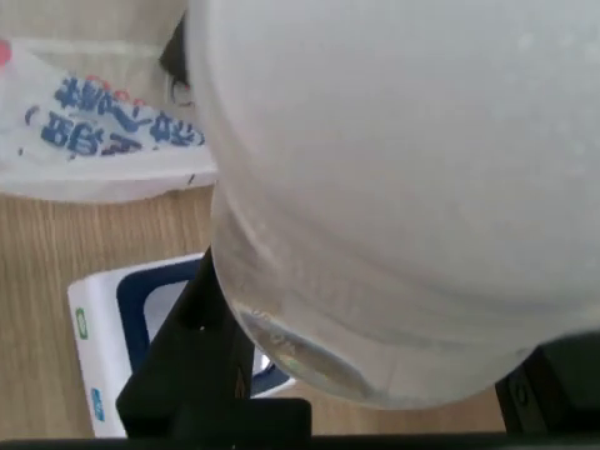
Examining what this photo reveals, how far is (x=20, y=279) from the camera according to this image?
0.843ft

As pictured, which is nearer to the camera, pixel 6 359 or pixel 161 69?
pixel 6 359

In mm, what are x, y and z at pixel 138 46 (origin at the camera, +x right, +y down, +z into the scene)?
(-126, -140, 325)

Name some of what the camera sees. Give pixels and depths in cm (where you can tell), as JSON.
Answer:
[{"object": "scanner", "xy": [124, 338], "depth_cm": 22.6}, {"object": "bottle", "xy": [450, 188]}]

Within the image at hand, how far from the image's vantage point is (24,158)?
0.232m

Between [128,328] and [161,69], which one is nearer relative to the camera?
[128,328]

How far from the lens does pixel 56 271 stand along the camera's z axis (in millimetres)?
266

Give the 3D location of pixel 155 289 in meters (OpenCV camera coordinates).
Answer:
(-0.083, 0.037, 0.240)

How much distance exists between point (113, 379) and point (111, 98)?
0.195 meters

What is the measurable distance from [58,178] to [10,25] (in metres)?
0.147

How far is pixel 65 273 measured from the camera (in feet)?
0.878

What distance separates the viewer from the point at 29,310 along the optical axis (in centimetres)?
25.7

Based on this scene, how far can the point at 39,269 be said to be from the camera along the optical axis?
0.262 meters

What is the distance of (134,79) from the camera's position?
0.316 meters

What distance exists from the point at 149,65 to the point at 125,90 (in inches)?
1.27

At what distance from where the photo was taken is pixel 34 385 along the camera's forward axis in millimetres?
252

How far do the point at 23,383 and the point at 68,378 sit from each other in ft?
0.075
